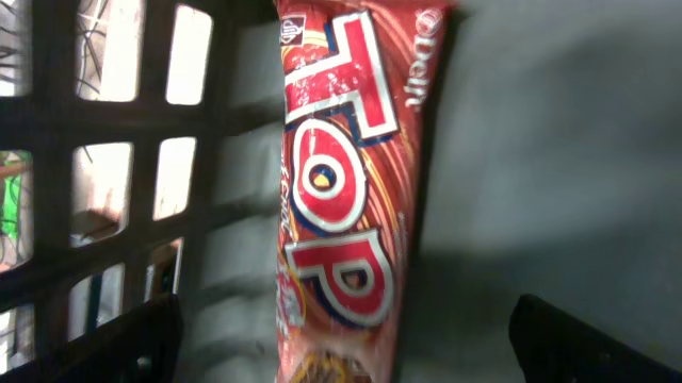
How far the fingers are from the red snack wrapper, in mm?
72
